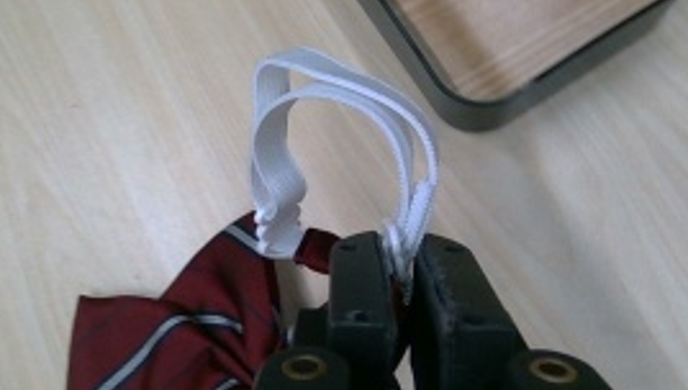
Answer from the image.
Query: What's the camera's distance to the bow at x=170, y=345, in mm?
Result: 199 millimeters
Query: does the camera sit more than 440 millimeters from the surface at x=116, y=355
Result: nope
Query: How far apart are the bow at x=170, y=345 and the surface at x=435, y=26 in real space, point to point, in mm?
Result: 155 millimeters
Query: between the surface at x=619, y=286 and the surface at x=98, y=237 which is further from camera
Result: the surface at x=98, y=237
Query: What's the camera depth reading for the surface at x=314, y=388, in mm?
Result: 66 millimeters
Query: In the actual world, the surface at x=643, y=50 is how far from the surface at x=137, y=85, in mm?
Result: 203 millimeters
